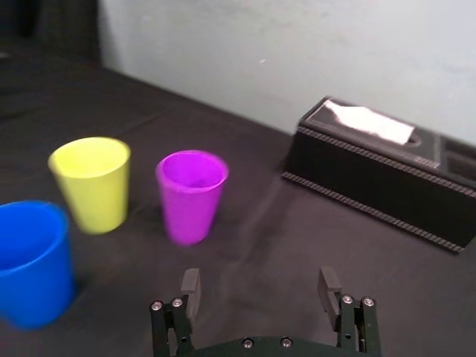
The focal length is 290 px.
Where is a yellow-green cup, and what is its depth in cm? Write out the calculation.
Position in the image: (90, 166)
Edge pixels: (80, 139), (120, 223)
Size in pixels = √((120 - 80)² + (223 - 139)²) = 93 px
Physical size ≈ 9.4 cm
Depth = focal length × physical size / size in pixels = 290 × 9.4 / 93 = 29.3 cm
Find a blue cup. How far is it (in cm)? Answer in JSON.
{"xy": [37, 288], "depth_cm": 19.2}
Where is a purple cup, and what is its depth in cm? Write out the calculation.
Position in the image: (192, 176)
Edge pixels: (170, 236), (199, 151)
Size in pixels = √((199 - 170)² + (236 - 151)²) = 90 px
Physical size ≈ 9.4 cm
Depth = focal length × physical size / size in pixels = 290 × 9.4 / 90 = 30.3 cm
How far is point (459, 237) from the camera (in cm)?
34.3
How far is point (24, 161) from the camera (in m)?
0.376
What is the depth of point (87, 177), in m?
0.246
